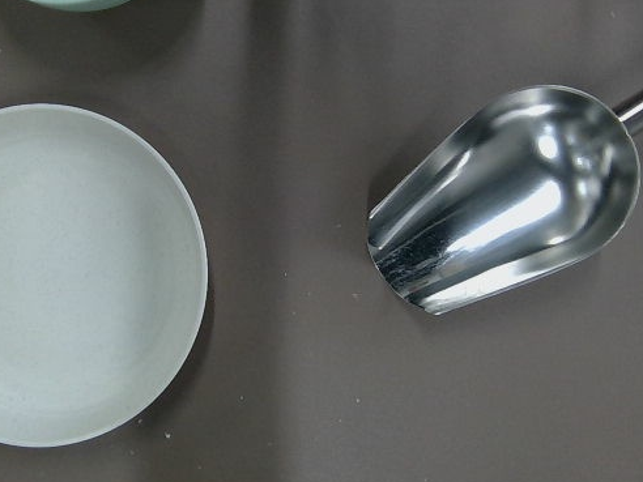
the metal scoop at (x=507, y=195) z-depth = 34 cm
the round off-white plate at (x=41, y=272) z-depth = 37 cm
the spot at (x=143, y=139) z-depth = 37 cm
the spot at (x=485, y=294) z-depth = 34 cm
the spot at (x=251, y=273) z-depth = 37 cm
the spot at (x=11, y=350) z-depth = 37 cm
